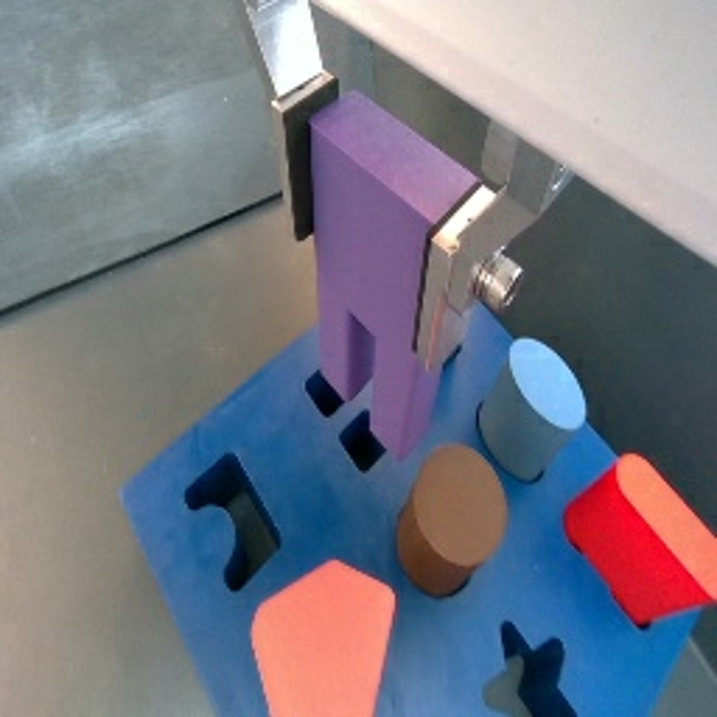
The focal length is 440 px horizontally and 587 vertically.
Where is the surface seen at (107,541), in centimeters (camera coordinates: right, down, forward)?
(-14.9, 8.5, 26.6)

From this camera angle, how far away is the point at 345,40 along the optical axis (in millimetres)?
395

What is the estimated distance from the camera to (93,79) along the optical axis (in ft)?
1.068

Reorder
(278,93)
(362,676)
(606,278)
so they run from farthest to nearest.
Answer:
(606,278) > (362,676) > (278,93)

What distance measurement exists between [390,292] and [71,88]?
0.316 metres

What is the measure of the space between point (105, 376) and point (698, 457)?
381mm

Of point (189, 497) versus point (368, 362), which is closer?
point (368, 362)

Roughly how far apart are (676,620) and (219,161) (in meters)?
0.383

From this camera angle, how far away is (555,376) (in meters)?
0.216

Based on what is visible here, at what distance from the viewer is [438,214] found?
11.3 centimetres

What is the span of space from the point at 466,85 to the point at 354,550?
185 millimetres

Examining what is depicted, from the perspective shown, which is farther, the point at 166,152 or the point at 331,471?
the point at 166,152

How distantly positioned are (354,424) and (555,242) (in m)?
0.165

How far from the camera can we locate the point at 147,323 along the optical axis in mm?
330

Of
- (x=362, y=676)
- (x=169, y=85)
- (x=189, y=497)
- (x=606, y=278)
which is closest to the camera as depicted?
(x=362, y=676)

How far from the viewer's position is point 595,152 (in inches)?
2.64

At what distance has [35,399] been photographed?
0.300 m

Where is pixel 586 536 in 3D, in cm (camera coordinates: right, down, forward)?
(12.1, 6.8, 22.2)

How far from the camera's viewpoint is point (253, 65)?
0.367m

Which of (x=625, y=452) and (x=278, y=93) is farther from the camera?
(x=625, y=452)

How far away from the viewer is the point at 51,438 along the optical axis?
29.0cm

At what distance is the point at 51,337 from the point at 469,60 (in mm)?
345

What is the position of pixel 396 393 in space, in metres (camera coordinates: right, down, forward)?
(0.017, 0.010, 0.164)
